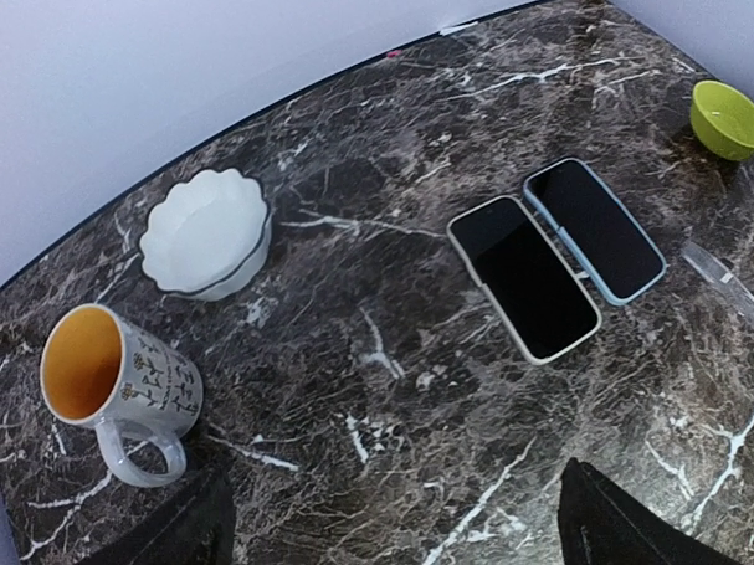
**Estimate the distance from the camera to the white phone case @ [531, 358]. (Unit: inches) A rough figure will do. Number only.**
13

**Give me the side offset to the white phone case @ [531, 358], measured from the fingertips. (Unit: inches) A rough figure will do. Number only. Use signs: + is left.**
-4

**From the wrist camera view, how far is the mug @ [147, 401] from the fingertips, in inches? A rough figure will do. Number only.**
9

**Looking at the image, how far left or right of the fingertips is the white-rimmed phone @ [548, 311], in inches? A rough figure will do. Number only. Count left as positive.**
-5

